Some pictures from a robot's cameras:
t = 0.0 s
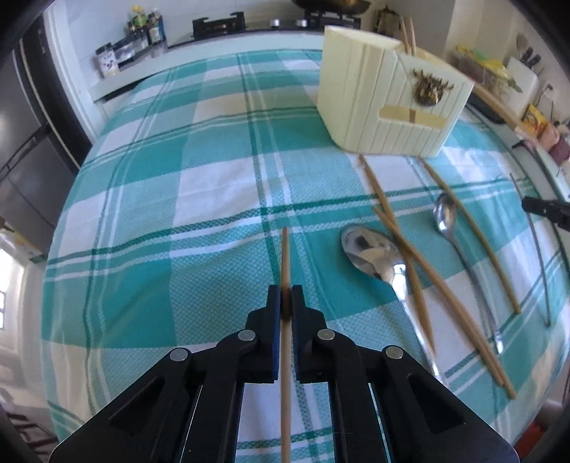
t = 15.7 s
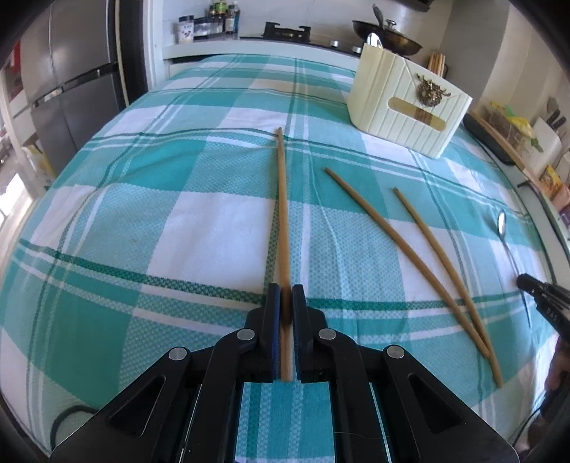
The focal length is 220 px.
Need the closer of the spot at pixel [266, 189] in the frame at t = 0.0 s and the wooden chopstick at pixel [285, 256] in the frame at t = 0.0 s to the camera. The wooden chopstick at pixel [285, 256] in the frame at t = 0.0 s
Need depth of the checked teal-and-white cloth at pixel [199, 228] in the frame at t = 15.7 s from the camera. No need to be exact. 14 centimeters
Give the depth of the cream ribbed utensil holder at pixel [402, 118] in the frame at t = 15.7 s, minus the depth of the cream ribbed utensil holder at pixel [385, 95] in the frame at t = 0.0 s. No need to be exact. 8 centimeters
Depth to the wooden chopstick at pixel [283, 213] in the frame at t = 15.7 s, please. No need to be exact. 16 centimeters
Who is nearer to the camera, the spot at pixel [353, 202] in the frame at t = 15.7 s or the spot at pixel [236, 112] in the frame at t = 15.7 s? The spot at pixel [353, 202] in the frame at t = 15.7 s
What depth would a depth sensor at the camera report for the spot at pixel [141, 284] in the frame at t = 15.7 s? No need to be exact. 12 centimeters
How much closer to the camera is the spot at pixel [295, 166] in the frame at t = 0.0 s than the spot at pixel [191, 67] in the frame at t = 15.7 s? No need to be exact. 20 centimeters
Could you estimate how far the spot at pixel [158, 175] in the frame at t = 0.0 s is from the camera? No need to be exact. 20 centimeters
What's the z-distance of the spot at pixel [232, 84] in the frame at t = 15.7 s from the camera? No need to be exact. 32 centimeters
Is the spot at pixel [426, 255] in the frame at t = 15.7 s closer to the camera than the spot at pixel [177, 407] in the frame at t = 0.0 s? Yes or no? No
